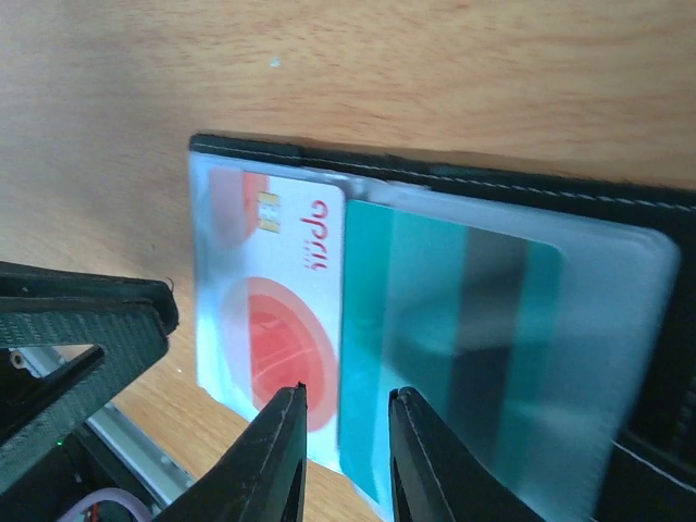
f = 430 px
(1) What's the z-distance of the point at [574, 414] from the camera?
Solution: Close to 7.4 centimeters.
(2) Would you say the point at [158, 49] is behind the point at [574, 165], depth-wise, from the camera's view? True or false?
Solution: true
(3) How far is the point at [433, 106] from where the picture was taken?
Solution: 9.5 centimeters or so.
